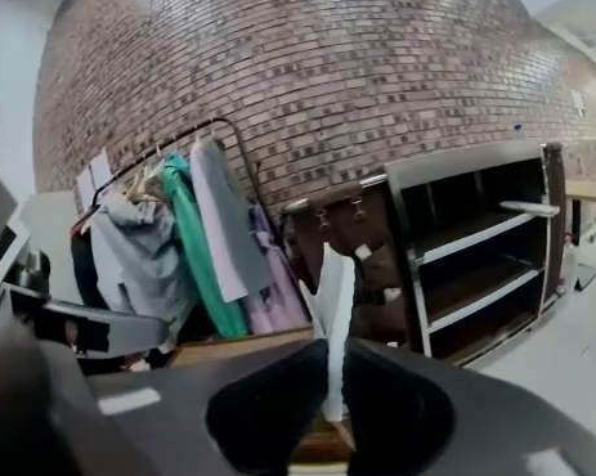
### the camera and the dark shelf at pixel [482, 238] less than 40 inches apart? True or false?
True.

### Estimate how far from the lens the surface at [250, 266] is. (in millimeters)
Roughly 610 millimeters.

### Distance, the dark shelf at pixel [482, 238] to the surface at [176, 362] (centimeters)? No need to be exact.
Roughly 127 centimeters.

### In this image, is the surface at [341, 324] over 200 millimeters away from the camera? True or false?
False.

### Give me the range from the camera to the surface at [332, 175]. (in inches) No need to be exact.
Roughly 38 inches.

